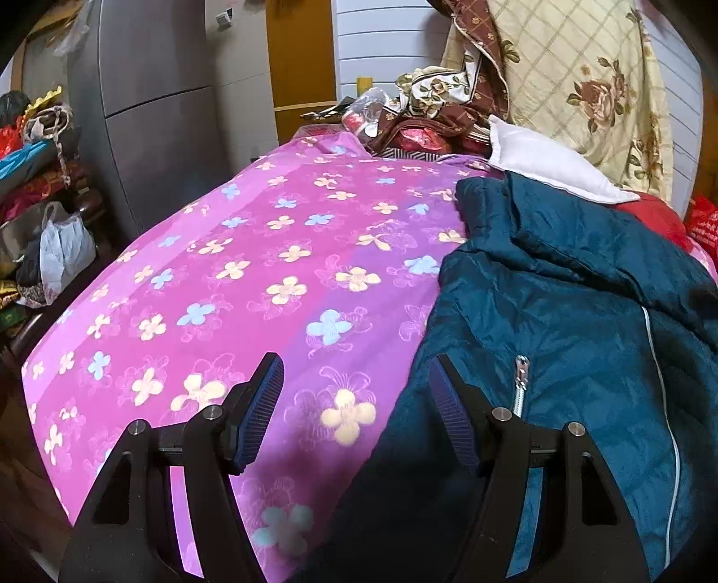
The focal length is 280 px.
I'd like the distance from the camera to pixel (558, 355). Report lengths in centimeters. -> Close to 16.6 centimeters.
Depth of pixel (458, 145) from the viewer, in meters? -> It's roughly 0.726 meters from the lens.
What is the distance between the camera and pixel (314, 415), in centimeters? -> It's about 17.3 centimeters away.
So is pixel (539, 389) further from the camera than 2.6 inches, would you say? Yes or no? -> Yes.
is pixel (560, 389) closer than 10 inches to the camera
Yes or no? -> Yes.
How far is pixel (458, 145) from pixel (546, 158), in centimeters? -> Estimated: 29.9 centimeters.
